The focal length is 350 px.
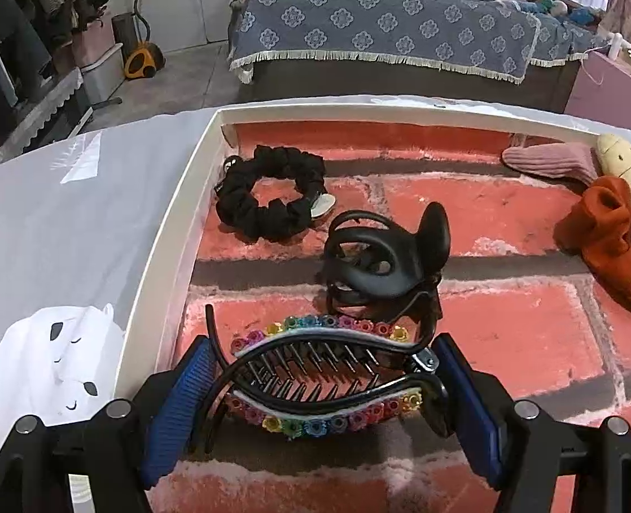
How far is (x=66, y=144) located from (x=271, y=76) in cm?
114.6

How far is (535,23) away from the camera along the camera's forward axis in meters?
1.083

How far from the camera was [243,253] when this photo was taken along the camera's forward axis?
171 mm

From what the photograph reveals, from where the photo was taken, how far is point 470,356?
0.132 metres

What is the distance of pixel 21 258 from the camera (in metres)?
0.167

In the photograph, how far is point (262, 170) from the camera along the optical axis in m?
0.198

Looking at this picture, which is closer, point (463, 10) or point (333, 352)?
point (333, 352)

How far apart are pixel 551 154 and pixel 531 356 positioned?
0.154 meters

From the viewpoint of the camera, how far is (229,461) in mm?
108

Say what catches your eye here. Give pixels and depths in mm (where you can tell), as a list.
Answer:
- brick-print tray (163, 253): 137 mm
- black scrunchie (271, 199)
- rainbow-beaded hair clip (321, 377): 113 mm

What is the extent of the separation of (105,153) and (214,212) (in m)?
0.133

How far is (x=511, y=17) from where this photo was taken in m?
1.075

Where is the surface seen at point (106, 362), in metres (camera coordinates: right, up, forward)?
(-0.091, -0.047, 0.127)

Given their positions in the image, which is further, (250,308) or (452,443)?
(250,308)

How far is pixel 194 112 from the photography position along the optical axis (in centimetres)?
26.9

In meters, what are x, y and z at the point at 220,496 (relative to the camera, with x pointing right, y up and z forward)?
(-0.034, -0.085, 0.099)

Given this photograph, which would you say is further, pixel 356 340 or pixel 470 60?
pixel 470 60

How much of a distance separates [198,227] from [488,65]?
1602 millimetres
